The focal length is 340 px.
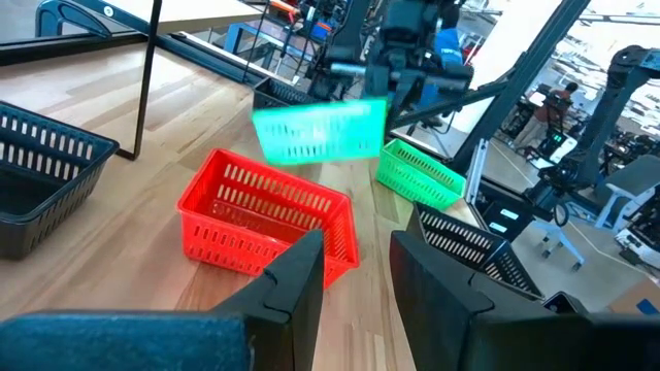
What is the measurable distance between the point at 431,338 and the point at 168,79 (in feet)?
2.070

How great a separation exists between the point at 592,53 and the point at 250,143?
474.8 cm

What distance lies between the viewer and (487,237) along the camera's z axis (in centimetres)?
47.3

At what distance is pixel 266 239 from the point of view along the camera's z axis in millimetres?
265

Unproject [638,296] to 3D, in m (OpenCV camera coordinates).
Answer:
(2.282, 0.803, 2.461)

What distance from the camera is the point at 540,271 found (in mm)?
2676

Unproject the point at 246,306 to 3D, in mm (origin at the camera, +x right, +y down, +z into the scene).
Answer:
(-15, 21, 60)

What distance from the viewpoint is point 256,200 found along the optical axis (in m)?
0.368

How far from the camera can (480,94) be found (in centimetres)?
72.0

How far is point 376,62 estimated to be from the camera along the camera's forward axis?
0.430m

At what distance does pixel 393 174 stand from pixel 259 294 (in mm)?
528

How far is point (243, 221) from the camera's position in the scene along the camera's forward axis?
35.8 cm

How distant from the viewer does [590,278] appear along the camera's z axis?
9.602 feet

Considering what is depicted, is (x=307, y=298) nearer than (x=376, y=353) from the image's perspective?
Yes

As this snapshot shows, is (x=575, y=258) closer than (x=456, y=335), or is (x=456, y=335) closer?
(x=456, y=335)

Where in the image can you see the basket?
(321, 128)

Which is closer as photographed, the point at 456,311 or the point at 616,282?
the point at 456,311

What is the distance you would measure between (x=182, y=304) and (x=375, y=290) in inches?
7.70
